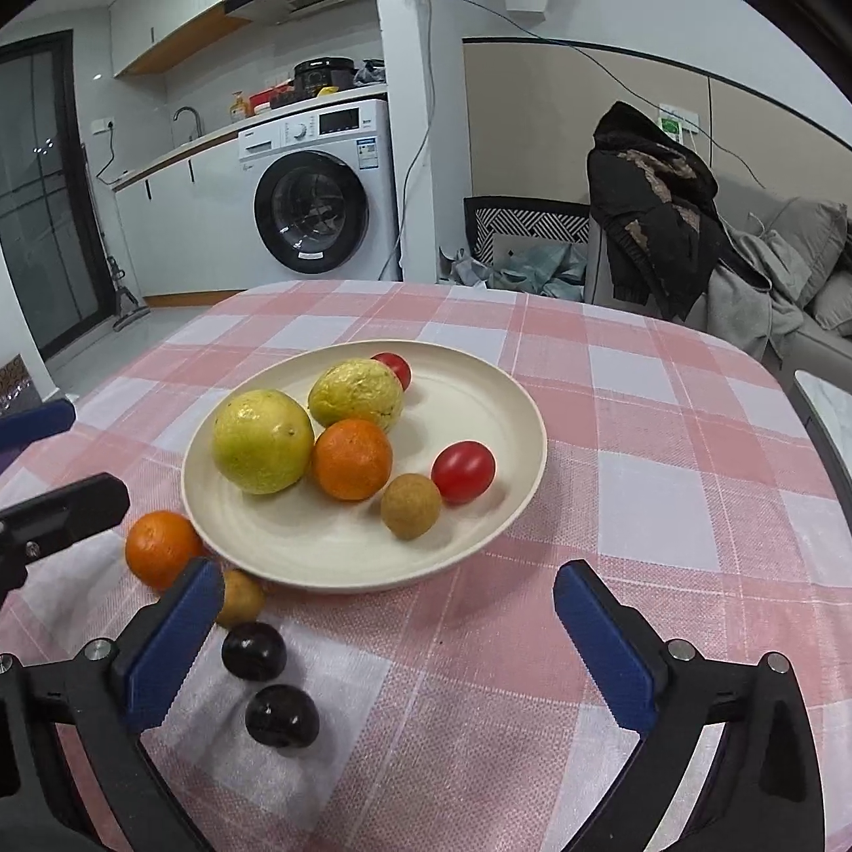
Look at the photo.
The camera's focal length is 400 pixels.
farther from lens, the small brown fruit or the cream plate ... the cream plate
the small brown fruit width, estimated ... 0.028 metres
